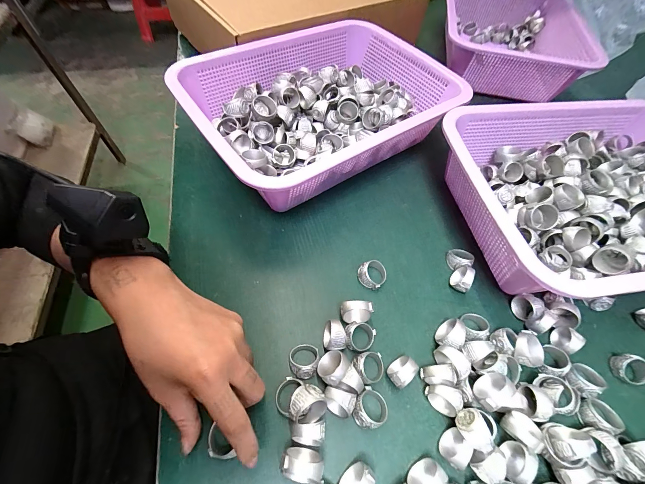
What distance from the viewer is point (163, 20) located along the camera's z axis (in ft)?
5.04

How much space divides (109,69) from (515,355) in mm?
2090

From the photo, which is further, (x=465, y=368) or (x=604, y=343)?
(x=604, y=343)

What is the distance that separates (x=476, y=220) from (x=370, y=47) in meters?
0.30

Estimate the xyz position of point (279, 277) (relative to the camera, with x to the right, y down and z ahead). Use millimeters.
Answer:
(-43, 35, 284)

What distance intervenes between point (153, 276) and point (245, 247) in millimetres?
102

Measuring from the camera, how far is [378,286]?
0.900 feet

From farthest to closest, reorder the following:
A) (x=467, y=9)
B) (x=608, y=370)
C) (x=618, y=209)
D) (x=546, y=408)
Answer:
(x=467, y=9)
(x=618, y=209)
(x=608, y=370)
(x=546, y=408)

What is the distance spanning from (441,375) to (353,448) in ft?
0.28

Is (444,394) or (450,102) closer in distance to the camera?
(444,394)

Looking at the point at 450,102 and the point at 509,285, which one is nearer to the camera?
the point at 509,285

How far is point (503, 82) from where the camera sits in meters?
0.45

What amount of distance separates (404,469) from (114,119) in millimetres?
1752

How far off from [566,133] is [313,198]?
1.043 feet

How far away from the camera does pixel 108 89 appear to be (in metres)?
1.51

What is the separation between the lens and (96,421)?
26.8cm

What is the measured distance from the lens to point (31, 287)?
2.493 feet

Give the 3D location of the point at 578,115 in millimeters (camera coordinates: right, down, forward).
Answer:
(301, -148, 336)

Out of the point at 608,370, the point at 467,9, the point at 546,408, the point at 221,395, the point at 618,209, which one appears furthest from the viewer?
the point at 467,9

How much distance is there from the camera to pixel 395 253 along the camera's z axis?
1.009ft

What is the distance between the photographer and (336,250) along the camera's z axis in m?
0.31

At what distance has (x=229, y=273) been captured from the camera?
27.9cm

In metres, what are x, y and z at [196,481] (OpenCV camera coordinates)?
(-0.086, 0.163, 0.196)
